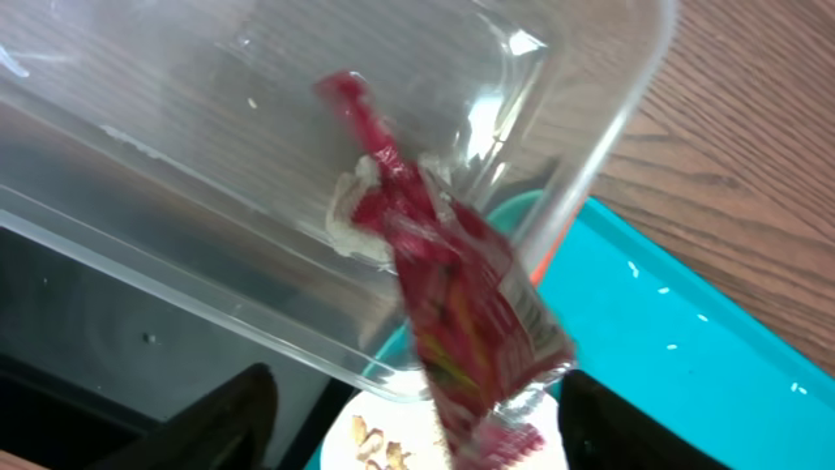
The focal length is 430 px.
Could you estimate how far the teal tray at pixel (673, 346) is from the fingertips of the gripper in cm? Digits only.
26.0
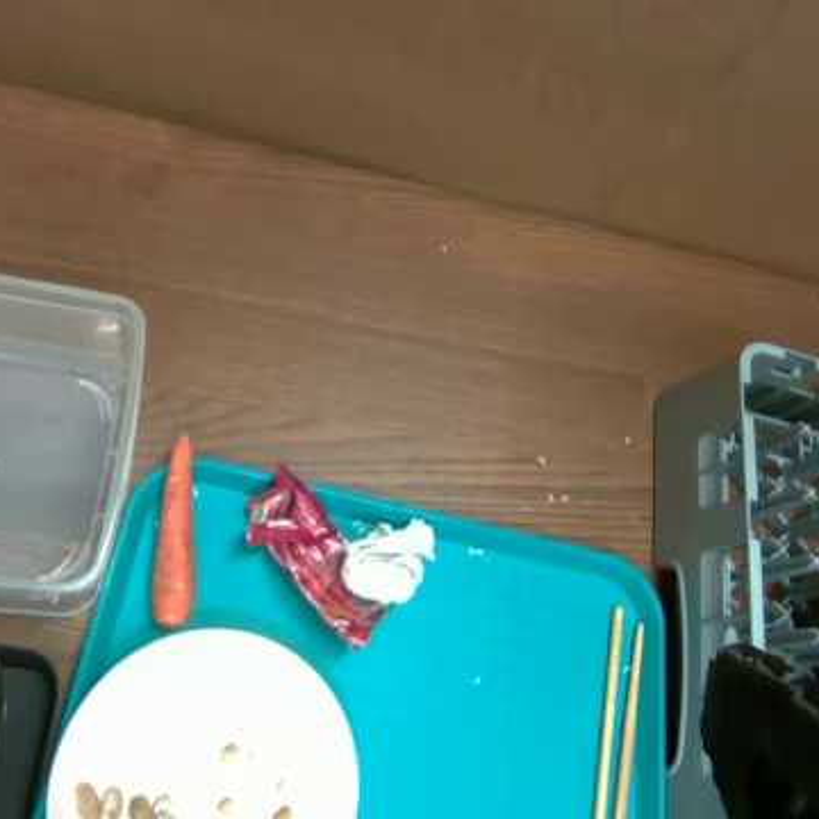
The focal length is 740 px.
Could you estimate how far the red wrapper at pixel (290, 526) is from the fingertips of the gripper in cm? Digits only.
41.8
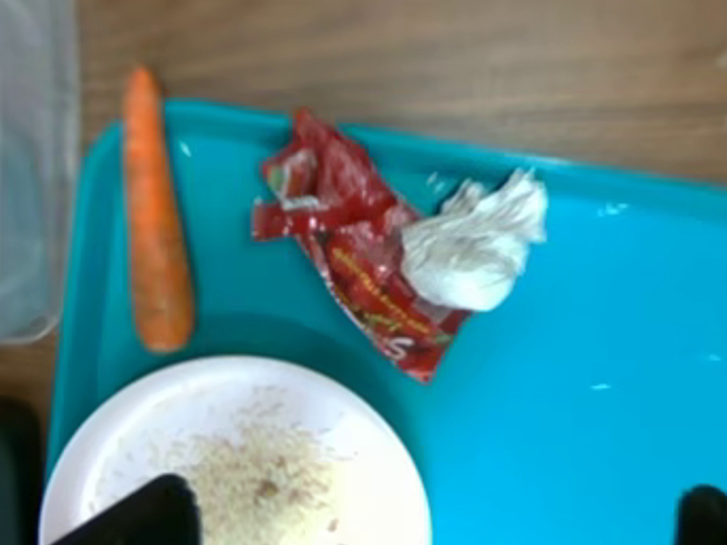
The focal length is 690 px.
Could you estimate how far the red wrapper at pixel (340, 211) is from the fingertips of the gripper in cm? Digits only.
23.9
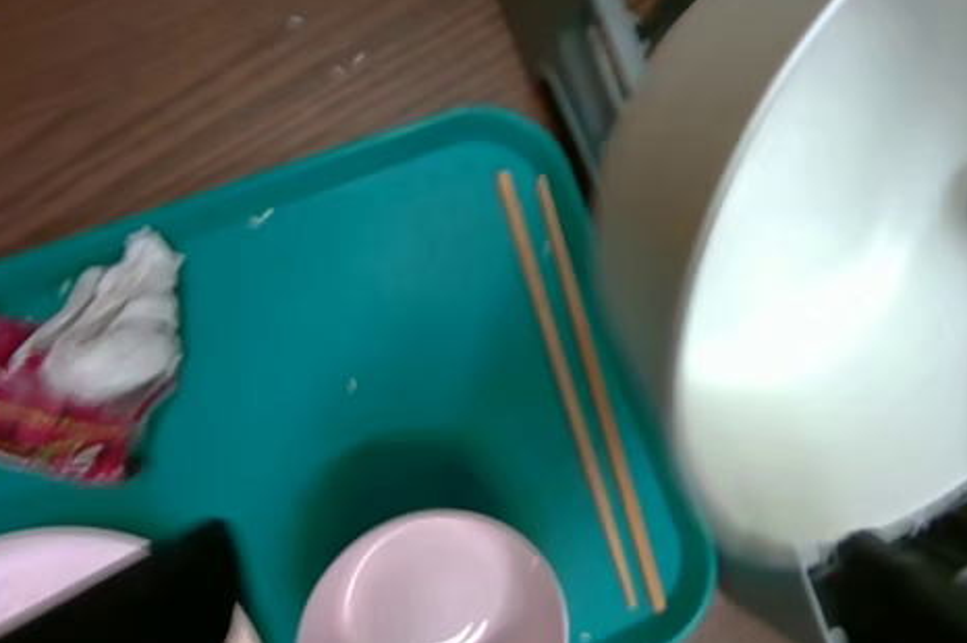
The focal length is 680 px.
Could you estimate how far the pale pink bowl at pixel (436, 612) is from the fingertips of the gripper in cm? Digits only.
27.9
